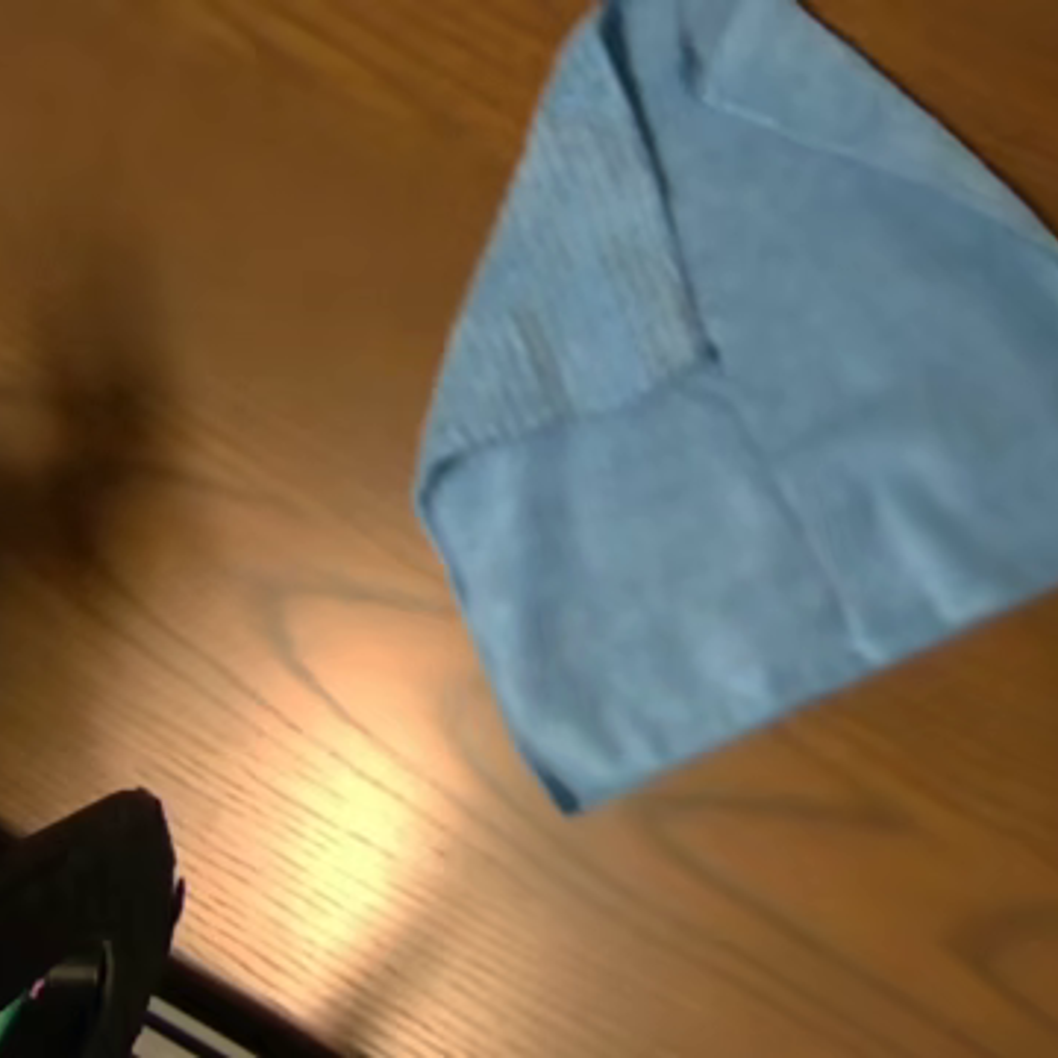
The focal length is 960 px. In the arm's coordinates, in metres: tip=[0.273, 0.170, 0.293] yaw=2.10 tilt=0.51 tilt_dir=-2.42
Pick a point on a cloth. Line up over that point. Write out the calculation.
Cloth: at (803, 427)
Where the gripper would land: (708, 662)
Error right in the picture: about 0.040 m
Error up in the picture: about 0.097 m
Picture right, in the arm's axes = (cos(yaw), sin(yaw)) = (cos(2.10), sin(2.10)) = (-0.505, 0.863)
Picture up, in the arm's axes = (-sin(yaw), cos(yaw)) = (-0.863, -0.505)
Move = error right * picture right + error up * picture up = 0.040 * (-0.505, 0.863) + 0.097 * (-0.863, -0.505) = (-0.104, -0.014) m
New position = tip + move = (0.273, 0.170) + (-0.104, -0.014) = (0.169, 0.156) m
Distance to move = sqrt((-0.104)^2 + (-0.014)^2) = 0.105 m
Lined up already (within 0.02 m)? 0.105 >= 0.02, so no
